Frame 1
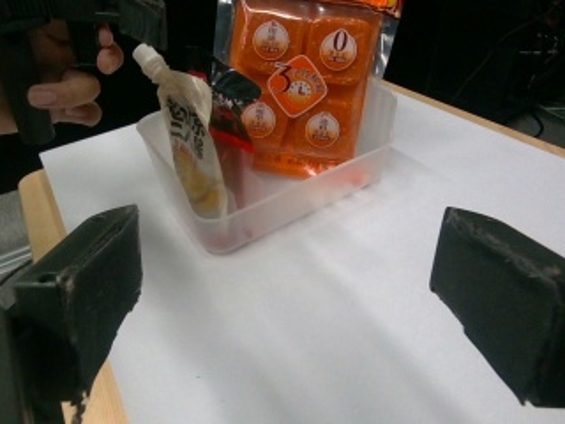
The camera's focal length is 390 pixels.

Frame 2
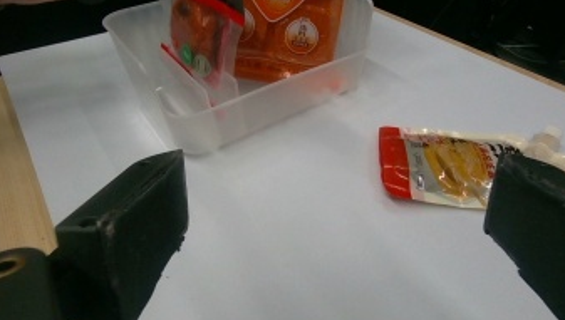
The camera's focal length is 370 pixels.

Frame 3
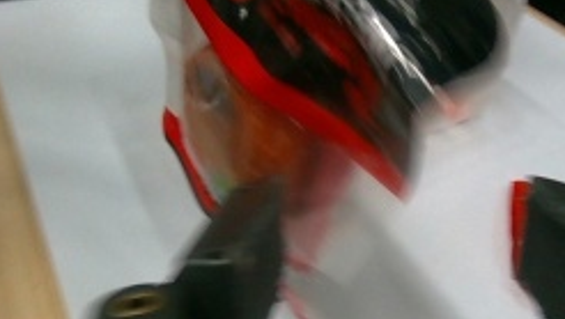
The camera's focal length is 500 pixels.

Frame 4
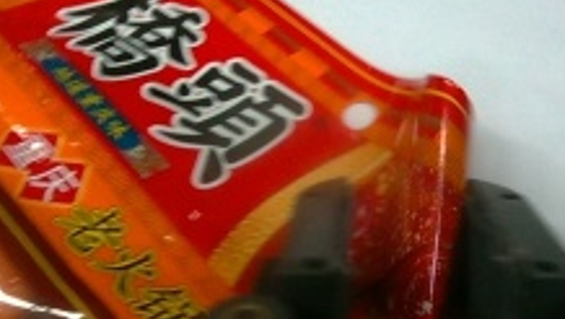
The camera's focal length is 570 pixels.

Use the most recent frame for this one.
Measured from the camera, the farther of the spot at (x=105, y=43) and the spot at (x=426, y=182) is the spot at (x=105, y=43).
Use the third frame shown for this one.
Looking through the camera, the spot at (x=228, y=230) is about 0.08 meters away.
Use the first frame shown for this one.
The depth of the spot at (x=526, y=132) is 1.68 meters.
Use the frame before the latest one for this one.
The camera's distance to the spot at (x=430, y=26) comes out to 0.11 meters.
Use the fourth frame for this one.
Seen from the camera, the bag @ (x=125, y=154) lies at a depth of 0.11 meters.
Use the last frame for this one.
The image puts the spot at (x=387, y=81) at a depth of 0.12 meters.
